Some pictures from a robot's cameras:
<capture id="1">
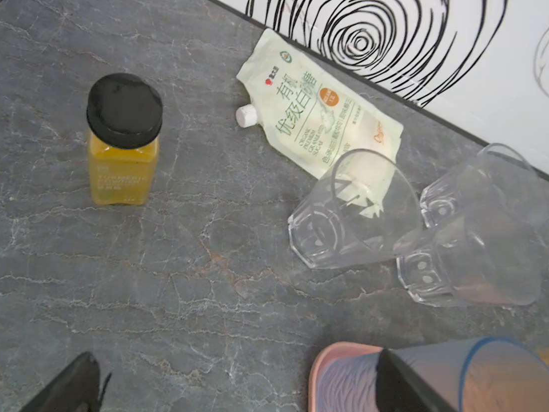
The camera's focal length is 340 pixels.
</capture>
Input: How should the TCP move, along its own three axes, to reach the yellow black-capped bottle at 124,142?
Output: 2.5 inches left, 0.7 inches up, 4.8 inches forward
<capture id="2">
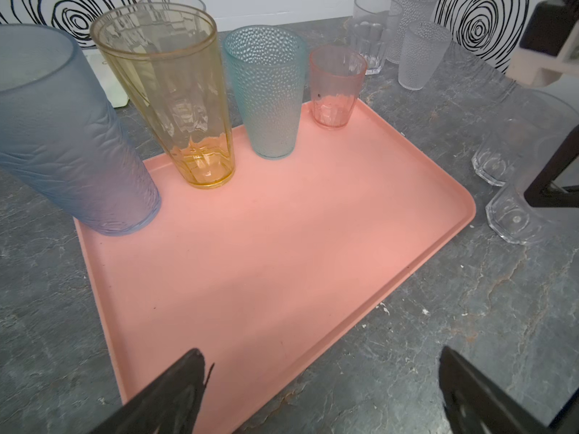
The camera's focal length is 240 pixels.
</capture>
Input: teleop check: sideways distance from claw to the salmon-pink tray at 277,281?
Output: 1.6 inches left
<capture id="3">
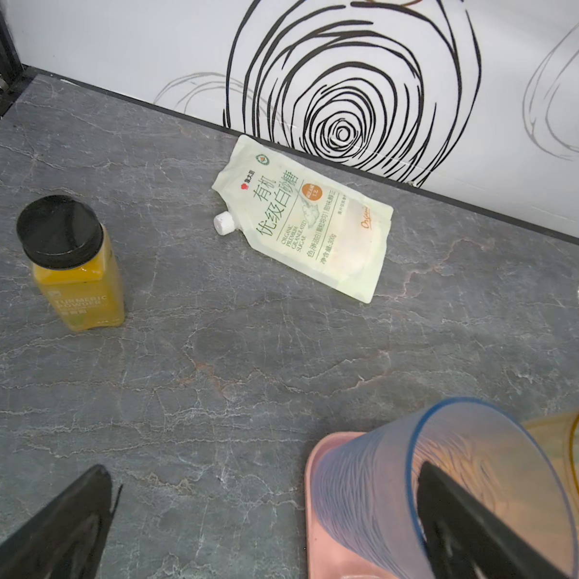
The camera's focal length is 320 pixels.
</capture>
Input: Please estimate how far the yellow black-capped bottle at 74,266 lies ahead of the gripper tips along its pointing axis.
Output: approx. 4.8 inches
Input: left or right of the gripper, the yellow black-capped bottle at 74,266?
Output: left
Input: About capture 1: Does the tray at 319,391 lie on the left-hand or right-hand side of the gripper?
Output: right
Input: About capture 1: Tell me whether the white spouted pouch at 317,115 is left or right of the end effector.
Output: right
